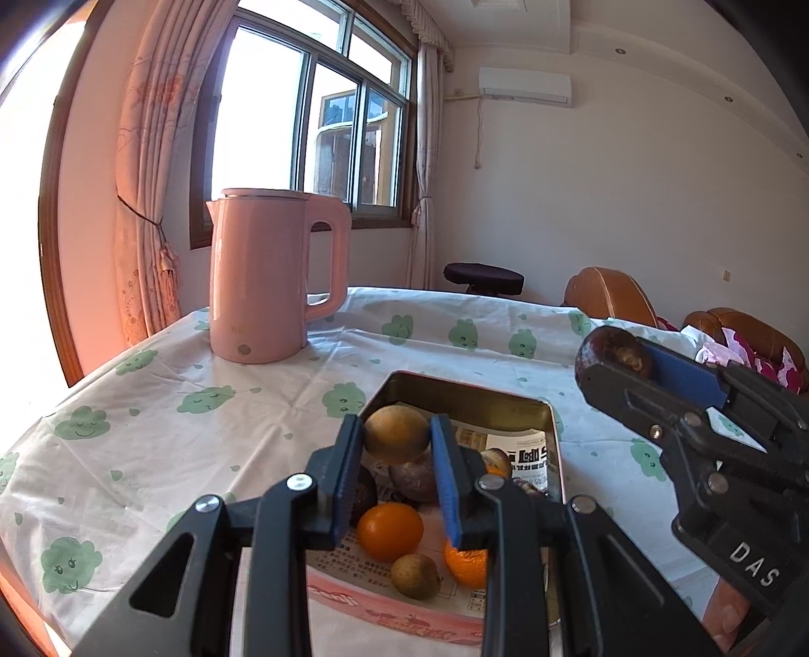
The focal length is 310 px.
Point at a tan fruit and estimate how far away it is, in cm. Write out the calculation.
Pixel: (397, 432)
Endpoints: (396, 405), (396, 464)
Size in the image = 464 - 405 = 59 px
Physical size: about 2.3 cm
Distance = focal length * physical size / size in the image = 310 * 2.3 / 59 = 12.1 cm
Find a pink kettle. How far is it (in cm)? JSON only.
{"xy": [262, 229], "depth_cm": 31.3}
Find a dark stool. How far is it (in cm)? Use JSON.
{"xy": [484, 279], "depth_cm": 200.0}
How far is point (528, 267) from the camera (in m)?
2.33
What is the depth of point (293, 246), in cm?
34.6
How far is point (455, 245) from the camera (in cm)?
250.7
